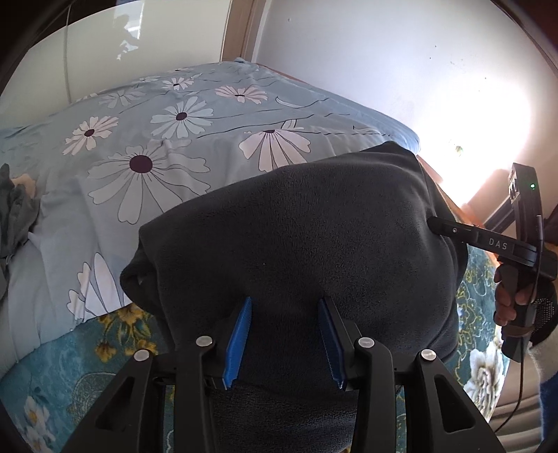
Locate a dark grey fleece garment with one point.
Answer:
column 296, row 227
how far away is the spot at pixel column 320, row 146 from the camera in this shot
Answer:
The depth of the spot at pixel column 320, row 146 is 33.2cm.
